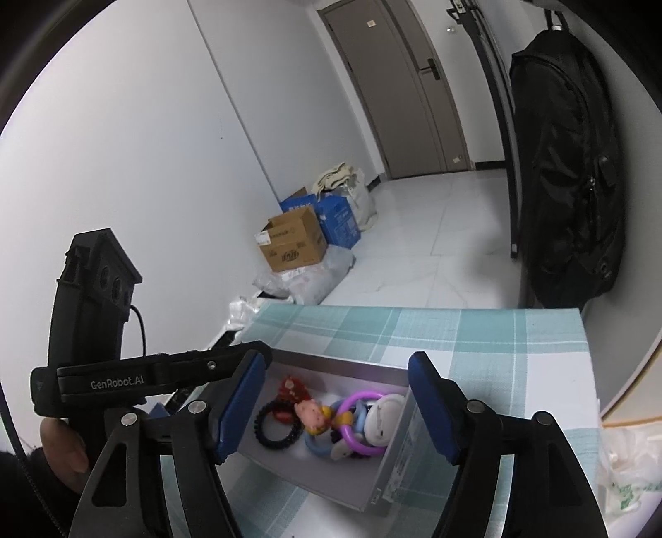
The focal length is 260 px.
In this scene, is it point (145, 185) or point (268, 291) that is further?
point (268, 291)

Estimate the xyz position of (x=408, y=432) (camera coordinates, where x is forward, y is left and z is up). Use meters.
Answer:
(0.143, -0.047, -0.094)

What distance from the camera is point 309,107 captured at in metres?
1.462

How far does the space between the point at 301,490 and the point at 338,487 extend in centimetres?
3.2

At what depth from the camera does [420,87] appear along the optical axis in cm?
157.7

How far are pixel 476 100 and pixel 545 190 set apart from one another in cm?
201.0

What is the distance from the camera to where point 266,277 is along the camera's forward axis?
117.5cm

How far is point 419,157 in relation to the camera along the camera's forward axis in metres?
2.043

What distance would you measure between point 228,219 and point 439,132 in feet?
6.125

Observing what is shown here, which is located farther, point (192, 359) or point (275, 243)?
point (275, 243)

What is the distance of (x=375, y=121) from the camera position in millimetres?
1990

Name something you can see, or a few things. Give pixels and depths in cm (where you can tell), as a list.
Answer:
- black coil hair tie (275, 428)
- white round badge (385, 418): 16.4 cm
- grey open box (398, 464): 13.0 cm
- purple ring (364, 397)
- black backpack (571, 166)

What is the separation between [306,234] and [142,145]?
32.17 inches

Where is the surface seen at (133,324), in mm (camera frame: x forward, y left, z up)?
(717, 756, -137)

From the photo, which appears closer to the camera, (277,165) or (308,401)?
(308,401)

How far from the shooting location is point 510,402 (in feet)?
0.499

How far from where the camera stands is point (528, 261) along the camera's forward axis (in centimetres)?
35.8

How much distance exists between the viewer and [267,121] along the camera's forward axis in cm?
118.2
